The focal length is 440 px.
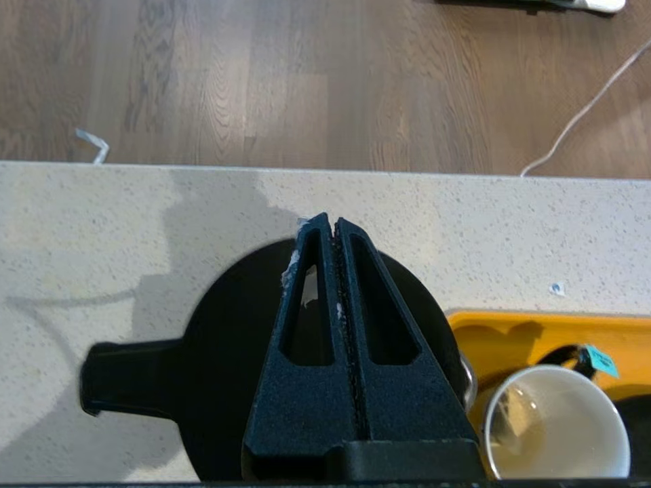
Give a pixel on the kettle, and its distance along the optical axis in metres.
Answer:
(222, 352), 0.194 metres

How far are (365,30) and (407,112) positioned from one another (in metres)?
0.313

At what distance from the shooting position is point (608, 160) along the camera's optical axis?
1332 millimetres

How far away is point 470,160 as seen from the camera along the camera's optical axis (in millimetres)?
1271

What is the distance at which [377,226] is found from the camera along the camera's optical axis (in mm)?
412

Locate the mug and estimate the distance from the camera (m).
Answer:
[555, 427], 0.319 m

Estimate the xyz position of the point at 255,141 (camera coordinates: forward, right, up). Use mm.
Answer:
(1214, -198, 287)

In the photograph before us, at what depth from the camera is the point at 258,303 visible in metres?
0.205

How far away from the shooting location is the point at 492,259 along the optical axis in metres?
0.414

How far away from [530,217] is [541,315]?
95 millimetres

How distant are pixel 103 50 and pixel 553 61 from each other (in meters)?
1.371

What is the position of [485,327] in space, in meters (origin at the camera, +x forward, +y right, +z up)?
(0.396, 0.142, -0.075)

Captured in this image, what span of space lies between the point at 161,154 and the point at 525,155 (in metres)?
1.033

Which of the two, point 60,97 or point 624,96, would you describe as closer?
point 60,97

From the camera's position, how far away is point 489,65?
1378 mm

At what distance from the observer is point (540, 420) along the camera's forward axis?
33.3 centimetres

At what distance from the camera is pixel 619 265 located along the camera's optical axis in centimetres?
42.4

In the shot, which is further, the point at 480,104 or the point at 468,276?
the point at 480,104

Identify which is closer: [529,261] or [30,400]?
[30,400]
